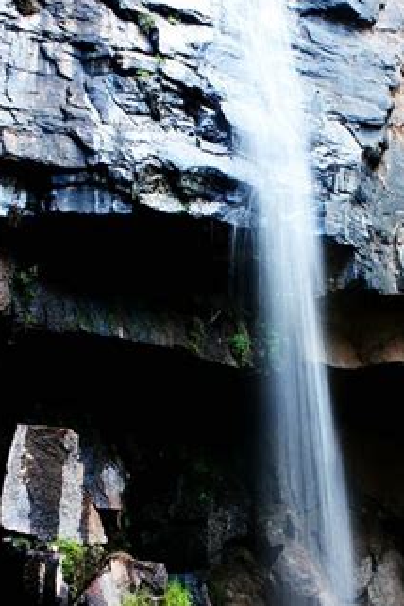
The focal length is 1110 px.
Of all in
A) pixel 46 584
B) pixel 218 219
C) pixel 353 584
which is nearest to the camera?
pixel 46 584

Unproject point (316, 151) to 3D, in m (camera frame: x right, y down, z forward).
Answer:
(1.41, -1.84, 13.78)

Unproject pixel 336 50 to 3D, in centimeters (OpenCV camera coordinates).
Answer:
(180, -333, 1497)

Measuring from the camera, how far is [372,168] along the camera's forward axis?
1439 centimetres

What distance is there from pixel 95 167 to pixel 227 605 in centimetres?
558

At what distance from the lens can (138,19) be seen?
13184 millimetres

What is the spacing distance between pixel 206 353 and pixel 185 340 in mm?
335

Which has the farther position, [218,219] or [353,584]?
[353,584]

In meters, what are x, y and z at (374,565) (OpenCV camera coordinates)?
(2.48, 3.77, 15.53)

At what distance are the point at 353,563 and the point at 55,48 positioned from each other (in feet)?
25.9

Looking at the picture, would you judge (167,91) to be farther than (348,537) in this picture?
No

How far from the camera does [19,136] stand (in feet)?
39.5

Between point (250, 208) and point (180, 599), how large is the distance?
448cm

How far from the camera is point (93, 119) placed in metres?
12.3

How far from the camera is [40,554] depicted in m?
10.8

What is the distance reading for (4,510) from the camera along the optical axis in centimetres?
1132

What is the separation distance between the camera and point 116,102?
12571mm

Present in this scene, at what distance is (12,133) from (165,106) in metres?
1.80

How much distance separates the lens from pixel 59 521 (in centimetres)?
1148

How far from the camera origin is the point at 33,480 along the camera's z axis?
11537 mm

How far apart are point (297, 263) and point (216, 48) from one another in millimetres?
2716

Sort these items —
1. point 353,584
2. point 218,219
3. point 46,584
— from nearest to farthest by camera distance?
point 46,584
point 218,219
point 353,584

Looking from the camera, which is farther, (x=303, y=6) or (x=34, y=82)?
(x=303, y=6)
